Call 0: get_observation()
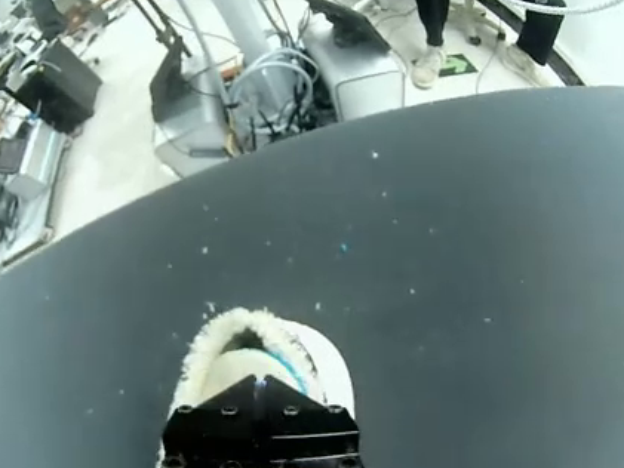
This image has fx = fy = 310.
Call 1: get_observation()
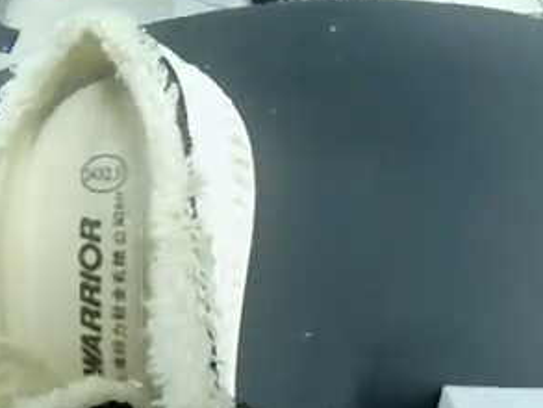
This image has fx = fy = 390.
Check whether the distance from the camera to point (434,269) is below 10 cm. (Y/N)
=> N.
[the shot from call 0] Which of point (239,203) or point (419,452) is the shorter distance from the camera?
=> point (419,452)
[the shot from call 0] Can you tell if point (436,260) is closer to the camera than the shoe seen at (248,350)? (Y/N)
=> N.
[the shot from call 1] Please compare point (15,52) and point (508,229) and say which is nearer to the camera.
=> point (508,229)
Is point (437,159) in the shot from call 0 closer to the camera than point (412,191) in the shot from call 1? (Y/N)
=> Y.
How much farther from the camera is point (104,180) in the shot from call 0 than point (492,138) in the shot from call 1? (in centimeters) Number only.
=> 97.9
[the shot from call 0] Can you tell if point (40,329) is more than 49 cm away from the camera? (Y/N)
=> N.
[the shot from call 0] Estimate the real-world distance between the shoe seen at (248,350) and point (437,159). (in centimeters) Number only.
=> 16.2
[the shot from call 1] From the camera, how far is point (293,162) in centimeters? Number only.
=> 34.9
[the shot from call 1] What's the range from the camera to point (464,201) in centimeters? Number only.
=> 31.8
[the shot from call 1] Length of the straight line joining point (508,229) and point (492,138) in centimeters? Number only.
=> 8.1
